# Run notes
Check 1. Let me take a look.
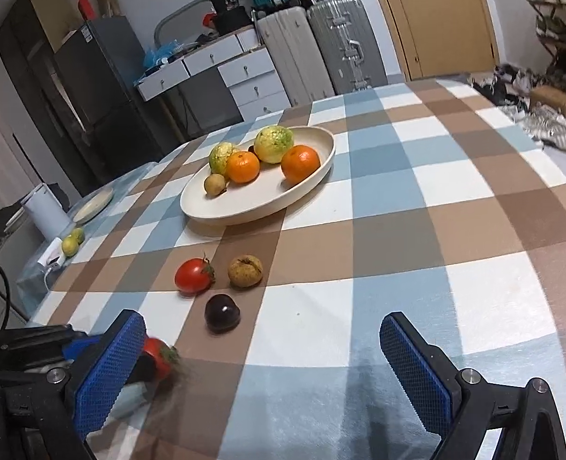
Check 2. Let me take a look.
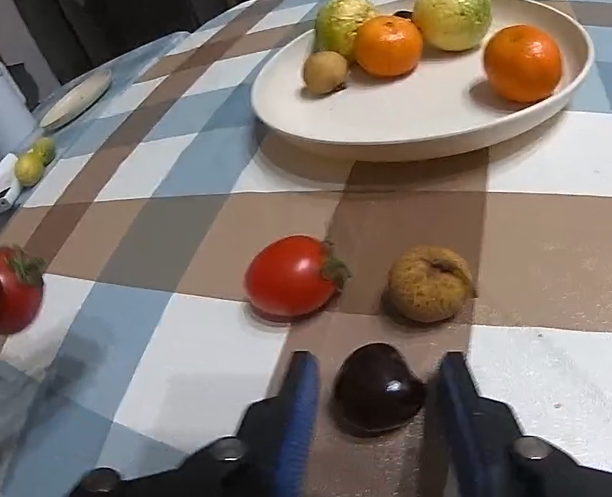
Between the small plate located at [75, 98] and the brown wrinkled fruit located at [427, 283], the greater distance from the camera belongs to the small plate.
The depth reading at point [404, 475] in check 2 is 0.114 meters.
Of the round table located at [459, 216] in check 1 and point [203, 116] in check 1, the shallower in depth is the round table located at [459, 216] in check 1.
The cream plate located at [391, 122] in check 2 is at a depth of 0.228 meters.
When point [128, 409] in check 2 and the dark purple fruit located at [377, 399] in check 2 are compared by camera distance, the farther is point [128, 409] in check 2.
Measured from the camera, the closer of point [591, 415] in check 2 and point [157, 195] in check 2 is point [591, 415] in check 2.
